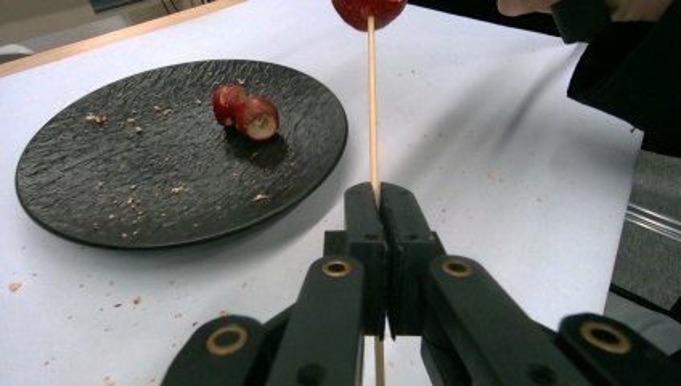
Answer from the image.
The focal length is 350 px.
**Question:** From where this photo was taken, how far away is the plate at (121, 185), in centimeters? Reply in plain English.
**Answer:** I'd estimate 21.3 centimetres.

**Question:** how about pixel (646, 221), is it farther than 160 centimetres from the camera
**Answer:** nope

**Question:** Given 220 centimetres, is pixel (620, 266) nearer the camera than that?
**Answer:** yep

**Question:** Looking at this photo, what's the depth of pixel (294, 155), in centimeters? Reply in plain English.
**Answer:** Looks like 23.4 centimetres.

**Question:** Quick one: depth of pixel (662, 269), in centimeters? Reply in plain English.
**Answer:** Approximately 91.4 centimetres.

